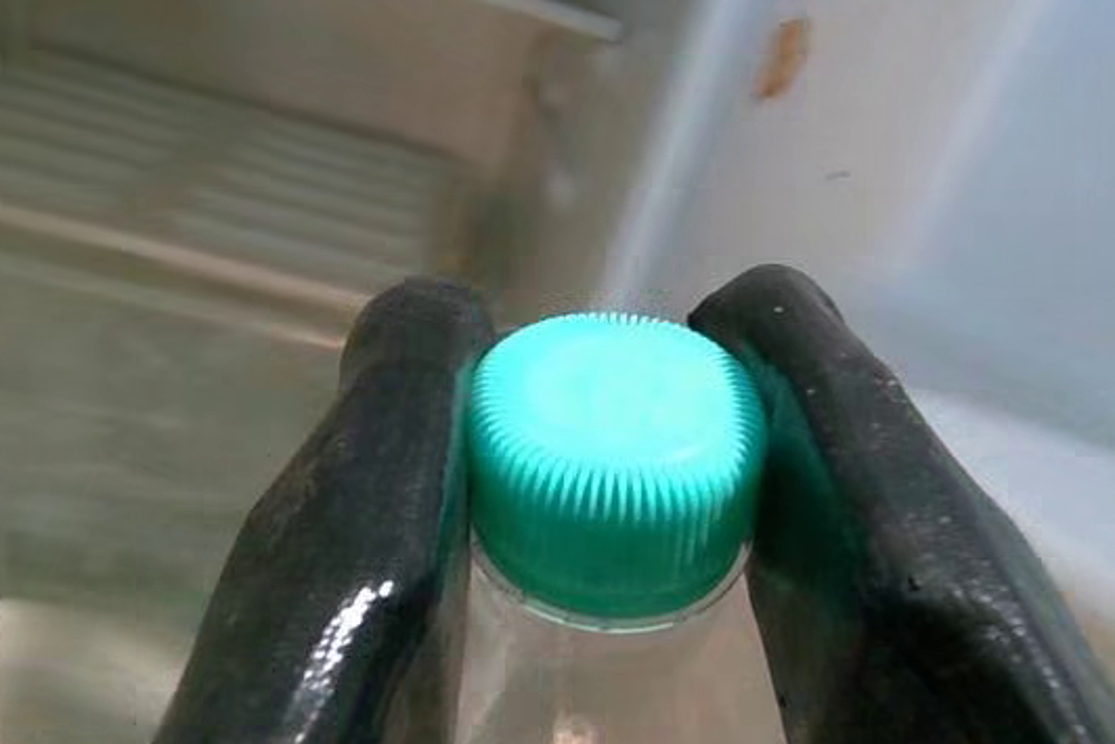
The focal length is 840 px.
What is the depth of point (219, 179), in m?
0.43
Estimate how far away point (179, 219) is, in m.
0.38
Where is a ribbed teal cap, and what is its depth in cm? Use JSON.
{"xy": [615, 424], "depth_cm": 7.6}
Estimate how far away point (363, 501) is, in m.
0.06
